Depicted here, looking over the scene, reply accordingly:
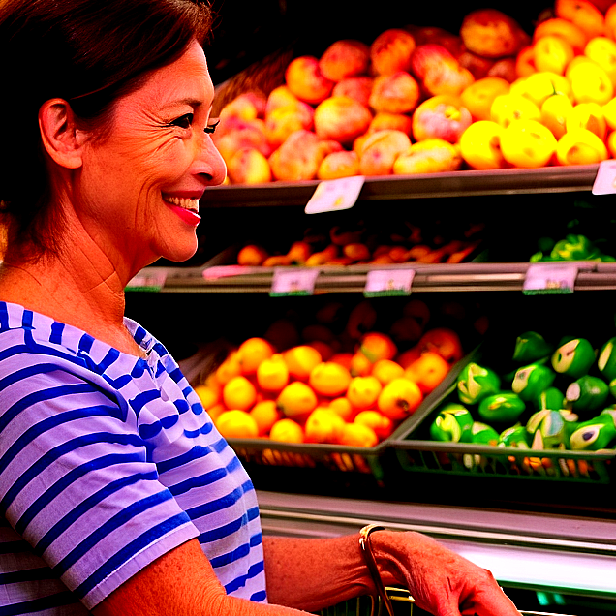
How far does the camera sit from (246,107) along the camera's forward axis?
2.75 m

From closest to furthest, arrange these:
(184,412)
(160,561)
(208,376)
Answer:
(160,561) → (184,412) → (208,376)

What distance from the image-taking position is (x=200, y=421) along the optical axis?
1.32 metres

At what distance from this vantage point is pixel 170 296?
2908mm

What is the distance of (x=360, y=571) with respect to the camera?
1.42 m

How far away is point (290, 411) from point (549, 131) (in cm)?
90

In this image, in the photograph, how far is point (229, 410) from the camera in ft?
8.43

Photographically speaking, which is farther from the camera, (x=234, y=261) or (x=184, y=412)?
(x=234, y=261)

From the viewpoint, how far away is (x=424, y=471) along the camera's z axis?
2.15 meters

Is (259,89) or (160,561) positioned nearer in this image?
(160,561)

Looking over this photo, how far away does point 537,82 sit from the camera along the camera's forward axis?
93.2 inches

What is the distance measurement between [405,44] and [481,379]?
95 cm

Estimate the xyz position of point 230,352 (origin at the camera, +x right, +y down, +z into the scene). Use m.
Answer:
(-0.22, 0.12, 2.81)

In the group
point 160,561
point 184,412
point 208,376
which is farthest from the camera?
point 208,376

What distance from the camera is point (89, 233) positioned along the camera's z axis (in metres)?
1.21

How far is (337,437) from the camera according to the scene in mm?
2315

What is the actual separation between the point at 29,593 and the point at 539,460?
3.93 feet

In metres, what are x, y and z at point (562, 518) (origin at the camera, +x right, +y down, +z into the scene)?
(0.51, 0.42, 2.00)

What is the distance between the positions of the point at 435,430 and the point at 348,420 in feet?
0.94

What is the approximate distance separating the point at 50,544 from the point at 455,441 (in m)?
1.27

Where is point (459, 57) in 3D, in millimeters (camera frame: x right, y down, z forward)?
(400, -662, 2637)

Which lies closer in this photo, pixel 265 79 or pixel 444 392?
pixel 444 392

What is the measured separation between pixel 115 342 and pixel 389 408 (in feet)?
3.92
